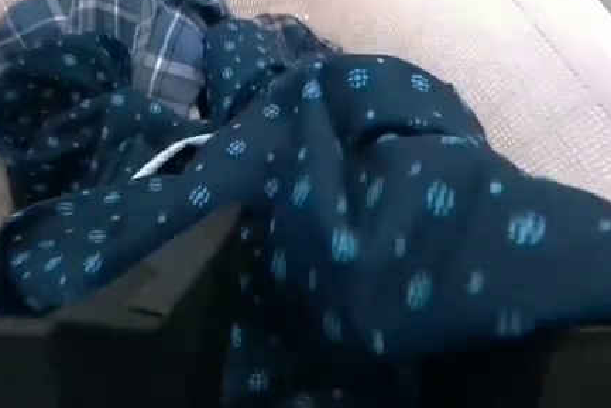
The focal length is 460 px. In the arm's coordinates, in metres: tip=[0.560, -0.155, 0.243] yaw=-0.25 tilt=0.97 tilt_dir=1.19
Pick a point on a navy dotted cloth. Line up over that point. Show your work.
Navy dotted cloth: pixel (301, 281)
Where the gripper would land: (331, 232)
Offset right in the picture ≈ -0.010 m
Offset up in the picture ≈ -0.017 m
Picture right, in the arm's axes = (cos(yaw), sin(yaw)) = (cos(-0.25), sin(-0.25)) = (0.969, -0.247)
Picture up, in the arm's axes = (-sin(yaw), cos(yaw)) = (0.247, 0.969)
Move = offset right × picture right + offset up × picture up = -0.010 × (0.969, -0.247) + (-0.017) × (0.247, 0.969) = (-0.014, -0.014) m
Goal = tip + move = (0.560, -0.155) + (-0.014, -0.014) = (0.546, -0.169) m
Distance to move = √((-0.014)² + (-0.014)²) = 0.01980 m
Lined up before moving (within 0.02 m)? 0.01980 < 0.02, so yes
